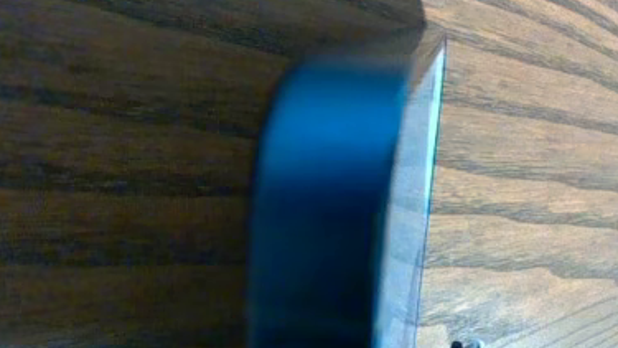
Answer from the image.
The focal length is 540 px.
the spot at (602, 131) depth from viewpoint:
0.144 meters
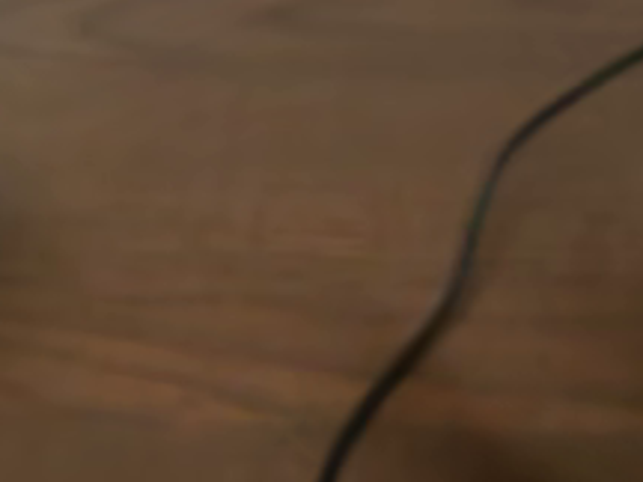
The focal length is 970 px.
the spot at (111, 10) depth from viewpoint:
0.532 meters
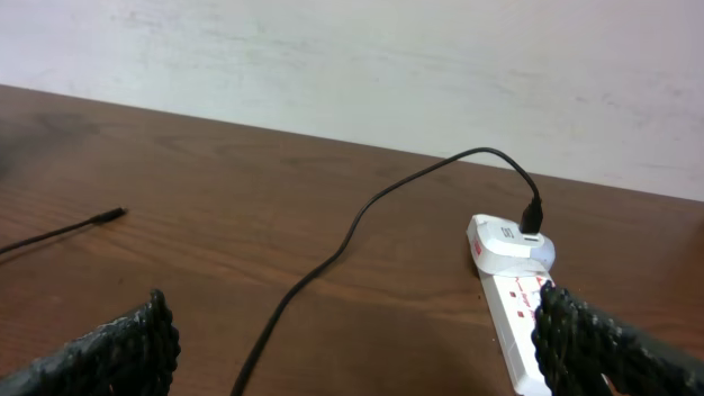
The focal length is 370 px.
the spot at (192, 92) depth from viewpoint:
0.598 meters
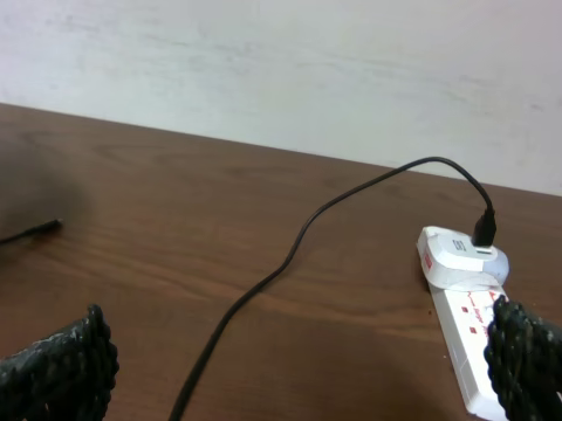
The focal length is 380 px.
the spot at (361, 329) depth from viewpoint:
0.310 meters
